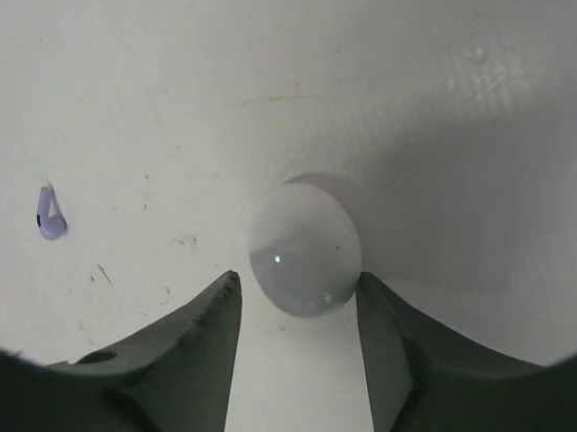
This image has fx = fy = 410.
I need to know if the spot at (74, 339) is closer than 30 inches to the camera.
Yes
What is the distance between the camera and the spot at (507, 242)? No need to be exact. Tell me briefly.
Around 5 inches.
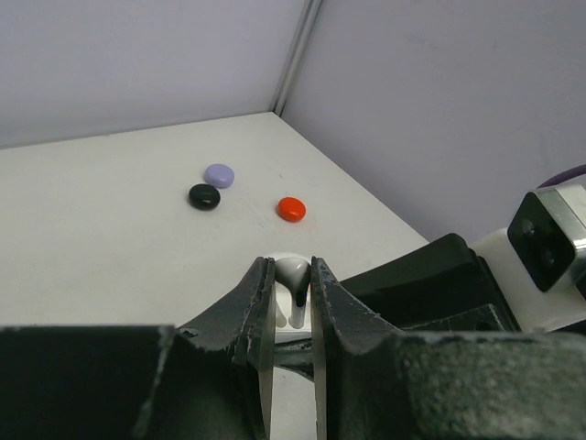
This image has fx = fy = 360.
I need to know if the spot at (58, 27) is closer than 41 inches to the camera.
Yes
What is the distance between the camera and the spot at (460, 301)? No need to be exact. Tell me briefly.
Around 8 inches.
